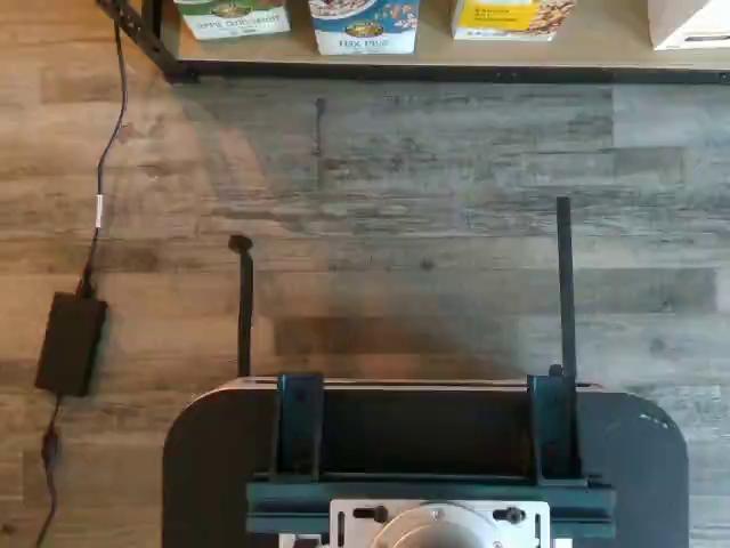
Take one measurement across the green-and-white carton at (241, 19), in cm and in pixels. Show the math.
Physical span ≈ 13.0 cm
Endpoints: (183, 19), (289, 19)
Span in pixels = 289 - 183 = 106 px
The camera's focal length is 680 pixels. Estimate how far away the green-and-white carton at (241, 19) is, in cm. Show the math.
Distance = focal length · physical span / span in pixels = 680 · 13.0 / 106 = 83.4 cm
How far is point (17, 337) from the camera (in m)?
1.001
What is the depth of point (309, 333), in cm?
99.0
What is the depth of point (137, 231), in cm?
99.9
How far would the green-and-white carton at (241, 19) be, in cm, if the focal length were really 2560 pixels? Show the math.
Distance = focal length · physical span / span in pixels = 2560 · 13.0 / 106 = 314.0 cm
